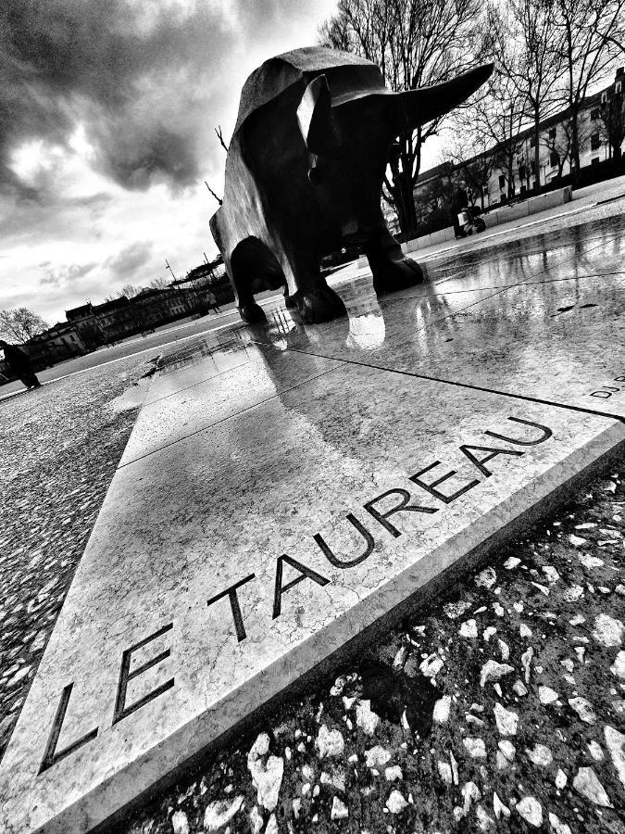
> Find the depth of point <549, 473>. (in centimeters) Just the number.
109.1
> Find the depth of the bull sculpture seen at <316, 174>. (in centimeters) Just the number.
278.5
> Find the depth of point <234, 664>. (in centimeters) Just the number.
96.0
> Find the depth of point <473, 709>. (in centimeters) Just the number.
87.2
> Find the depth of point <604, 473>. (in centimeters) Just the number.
110.7
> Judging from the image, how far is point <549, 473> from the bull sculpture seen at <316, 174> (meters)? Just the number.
2.506
